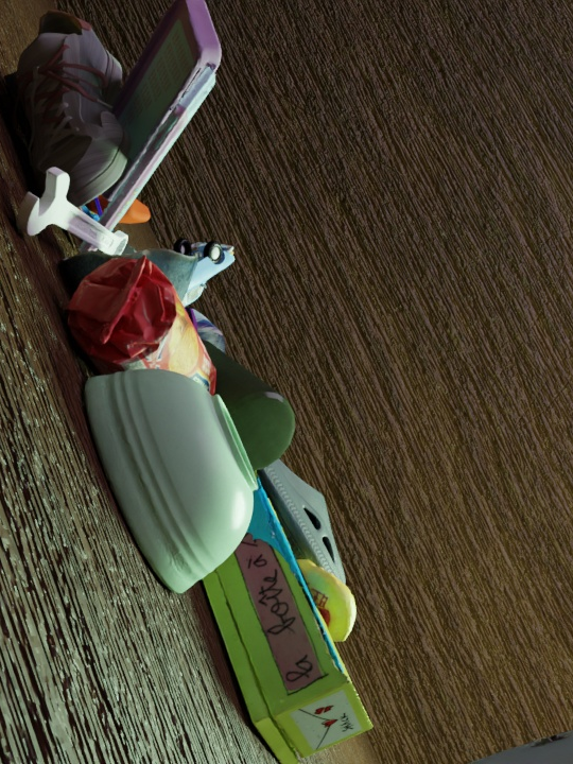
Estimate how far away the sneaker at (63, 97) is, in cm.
81.1
